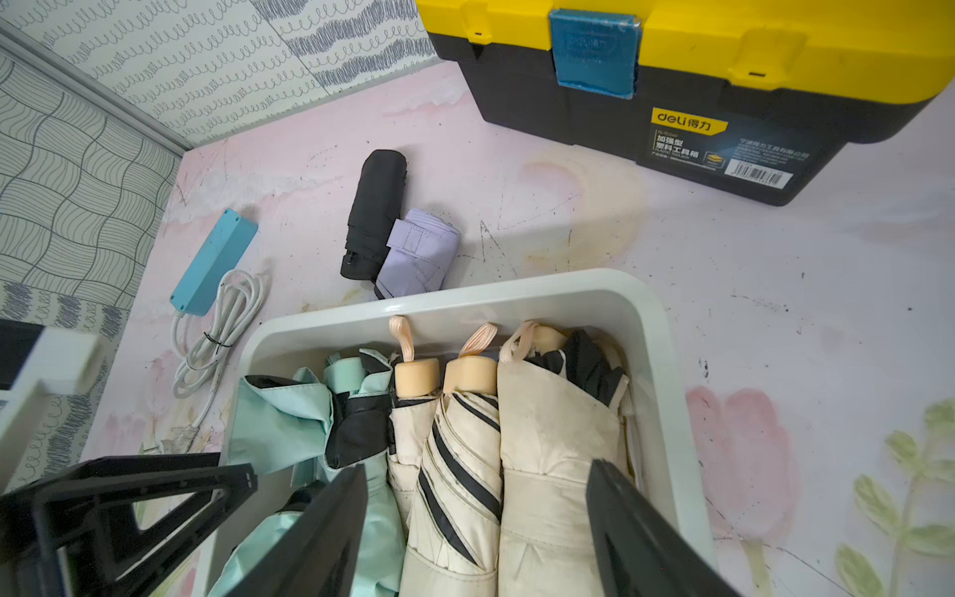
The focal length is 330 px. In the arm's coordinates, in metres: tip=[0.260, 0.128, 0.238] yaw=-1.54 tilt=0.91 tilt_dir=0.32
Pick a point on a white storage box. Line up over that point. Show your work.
White storage box: at (602, 299)
Where the gripper would land: (536, 463)
Error right in the picture ≈ 0.044 m
Error up in the picture ≈ 0.081 m
Picture right, in the arm's axes = (cos(yaw), sin(yaw)) = (cos(-1.54), sin(-1.54)) = (0.031, -1.000)
Picture up, in the arm's axes = (-sin(yaw), cos(yaw)) = (1.000, 0.031)
Move = error right × picture right + error up × picture up = 0.044 × (0.031, -1.000) + 0.081 × (1.000, 0.031) = (0.082, -0.041) m
Target = tip + move = (0.260, 0.128) + (0.082, -0.041) = (0.342, 0.087) m
Length of the move = √(0.082² + (-0.041)²) = 0.092 m
Already lined up (within 0.02 m)? 0.092 ≥ 0.02, so no
